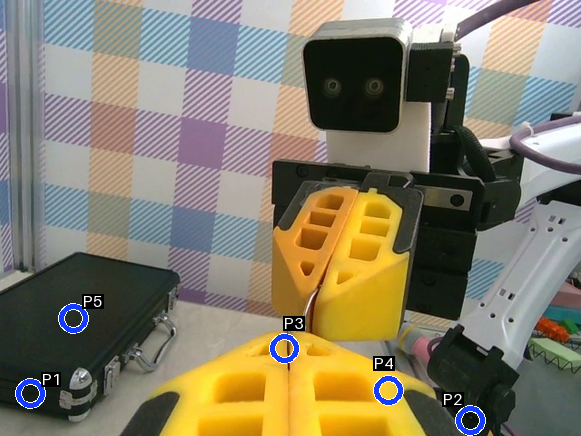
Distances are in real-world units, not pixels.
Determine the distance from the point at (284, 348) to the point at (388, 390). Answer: 0.025 m
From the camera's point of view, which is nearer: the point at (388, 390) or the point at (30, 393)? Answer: the point at (388, 390)
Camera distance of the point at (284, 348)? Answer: 0.080 m
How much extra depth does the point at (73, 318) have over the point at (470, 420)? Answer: 0.073 m
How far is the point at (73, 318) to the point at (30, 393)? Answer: 0.107 m
